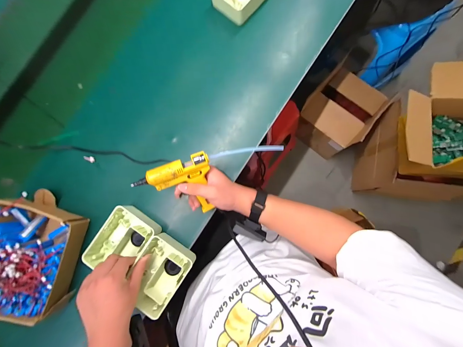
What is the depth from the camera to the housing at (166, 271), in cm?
45.7
